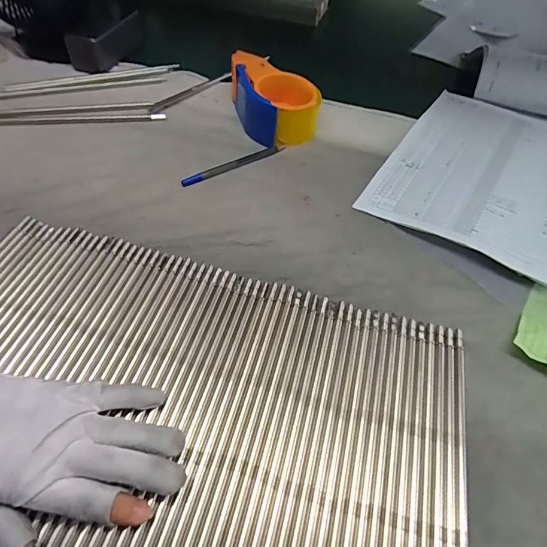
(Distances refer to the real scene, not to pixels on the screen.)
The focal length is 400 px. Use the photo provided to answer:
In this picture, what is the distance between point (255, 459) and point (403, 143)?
0.422 m

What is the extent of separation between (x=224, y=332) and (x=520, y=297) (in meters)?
0.283

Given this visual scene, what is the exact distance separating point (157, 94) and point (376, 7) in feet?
3.293

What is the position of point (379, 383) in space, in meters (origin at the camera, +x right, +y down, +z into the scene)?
(0.084, 0.088, 0.319)

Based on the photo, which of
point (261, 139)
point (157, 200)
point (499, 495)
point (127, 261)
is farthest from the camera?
point (261, 139)

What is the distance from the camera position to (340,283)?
37.9cm

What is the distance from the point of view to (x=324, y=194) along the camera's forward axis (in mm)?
464

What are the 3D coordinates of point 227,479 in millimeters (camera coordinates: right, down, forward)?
(-31, 139, 269)

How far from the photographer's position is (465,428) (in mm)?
305

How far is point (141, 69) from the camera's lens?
2.047 ft

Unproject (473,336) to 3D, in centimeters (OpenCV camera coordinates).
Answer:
(17.7, 5.6, 35.3)

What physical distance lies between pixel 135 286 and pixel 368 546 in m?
0.272

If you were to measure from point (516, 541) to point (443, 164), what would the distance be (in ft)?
1.255

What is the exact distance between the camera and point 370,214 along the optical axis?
1.464 ft

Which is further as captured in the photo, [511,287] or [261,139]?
[261,139]

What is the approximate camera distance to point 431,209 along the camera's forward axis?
43.6 cm

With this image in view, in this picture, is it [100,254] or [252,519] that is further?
[100,254]

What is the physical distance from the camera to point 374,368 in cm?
32.6

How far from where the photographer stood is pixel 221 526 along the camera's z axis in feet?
0.832

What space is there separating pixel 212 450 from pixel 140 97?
0.501 metres

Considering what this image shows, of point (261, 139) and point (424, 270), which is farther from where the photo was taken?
point (261, 139)

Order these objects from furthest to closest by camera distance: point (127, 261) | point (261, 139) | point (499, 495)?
point (261, 139) → point (127, 261) → point (499, 495)

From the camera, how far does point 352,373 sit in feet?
1.058
